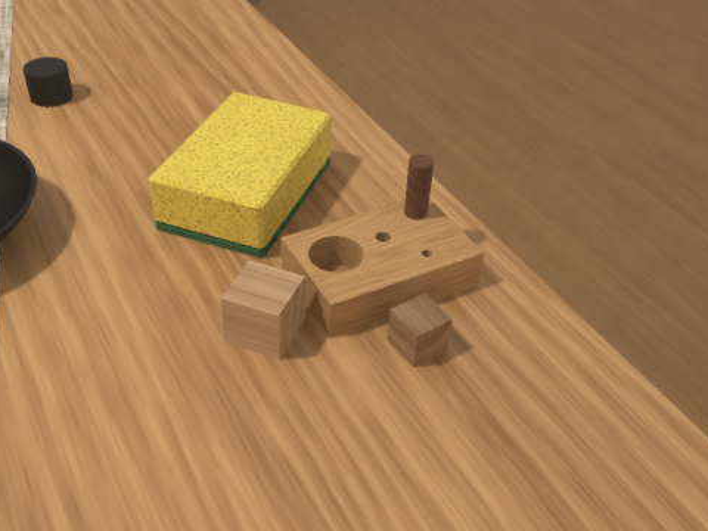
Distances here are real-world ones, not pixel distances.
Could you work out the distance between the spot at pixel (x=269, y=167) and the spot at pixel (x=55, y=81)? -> About 20.8 centimetres
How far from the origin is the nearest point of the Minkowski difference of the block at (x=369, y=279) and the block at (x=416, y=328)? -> About 1.3 centimetres
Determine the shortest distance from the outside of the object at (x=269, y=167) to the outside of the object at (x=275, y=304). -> About 3.8 centimetres
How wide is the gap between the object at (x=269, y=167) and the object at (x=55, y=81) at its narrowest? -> About 13.4 centimetres
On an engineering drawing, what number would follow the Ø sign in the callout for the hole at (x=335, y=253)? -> About 3.1 centimetres
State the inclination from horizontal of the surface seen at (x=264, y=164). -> About 0°
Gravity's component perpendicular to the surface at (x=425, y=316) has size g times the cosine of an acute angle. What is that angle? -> About 0°
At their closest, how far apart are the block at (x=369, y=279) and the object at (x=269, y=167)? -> About 1.5 centimetres
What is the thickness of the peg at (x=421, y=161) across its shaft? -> About 1.4 centimetres
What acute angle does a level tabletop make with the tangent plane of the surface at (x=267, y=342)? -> About 90°
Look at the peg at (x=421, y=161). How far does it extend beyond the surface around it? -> About 3.6 centimetres
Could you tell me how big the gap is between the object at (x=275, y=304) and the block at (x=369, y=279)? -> About 0.6 centimetres
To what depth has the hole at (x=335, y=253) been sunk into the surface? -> About 2.1 centimetres
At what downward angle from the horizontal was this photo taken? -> About 41°
